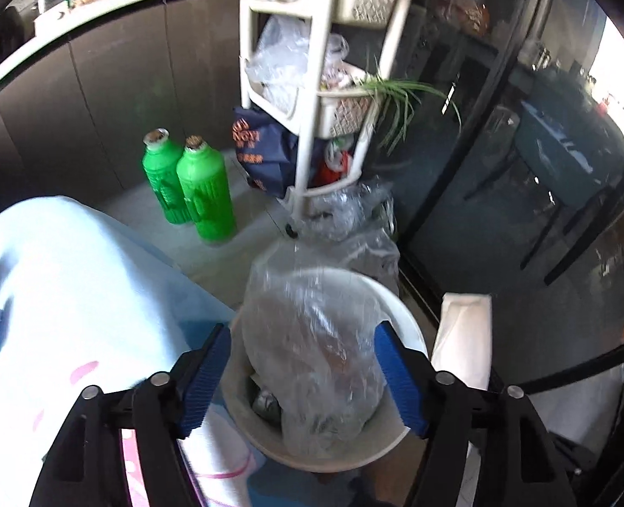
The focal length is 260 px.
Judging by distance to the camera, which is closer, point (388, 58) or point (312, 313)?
point (312, 313)

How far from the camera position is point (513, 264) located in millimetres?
498

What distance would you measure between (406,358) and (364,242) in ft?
1.613

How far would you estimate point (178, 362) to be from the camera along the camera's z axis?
0.079 metres

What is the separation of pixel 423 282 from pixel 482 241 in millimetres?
276

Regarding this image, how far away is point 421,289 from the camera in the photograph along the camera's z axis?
2.601ft

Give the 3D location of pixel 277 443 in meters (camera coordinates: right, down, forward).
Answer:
(-0.033, 0.186, 0.205)

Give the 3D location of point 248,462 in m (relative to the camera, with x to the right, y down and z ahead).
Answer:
(-0.037, 0.123, 0.113)

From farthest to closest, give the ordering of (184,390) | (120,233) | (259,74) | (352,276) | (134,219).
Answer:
(134,219) > (259,74) > (352,276) > (120,233) > (184,390)

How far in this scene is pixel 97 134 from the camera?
0.577 metres

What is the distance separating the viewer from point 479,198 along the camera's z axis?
516mm

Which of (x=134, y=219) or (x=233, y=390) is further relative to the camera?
(x=134, y=219)

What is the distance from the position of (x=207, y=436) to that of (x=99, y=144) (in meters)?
0.966

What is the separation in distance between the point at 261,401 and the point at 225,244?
63.1 centimetres

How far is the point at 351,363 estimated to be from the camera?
26.1cm

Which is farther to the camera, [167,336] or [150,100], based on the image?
[150,100]

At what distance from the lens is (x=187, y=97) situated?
71.8 centimetres

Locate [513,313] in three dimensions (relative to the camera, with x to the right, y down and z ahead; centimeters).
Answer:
(54.9, 15.6, 53.7)

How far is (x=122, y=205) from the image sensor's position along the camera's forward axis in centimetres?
83.9

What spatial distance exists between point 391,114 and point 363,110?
73 millimetres

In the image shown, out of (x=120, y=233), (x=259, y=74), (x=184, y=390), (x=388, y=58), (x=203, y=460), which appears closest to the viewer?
(x=184, y=390)

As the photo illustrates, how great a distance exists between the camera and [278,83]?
21.08 inches

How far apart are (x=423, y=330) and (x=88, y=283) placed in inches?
32.33
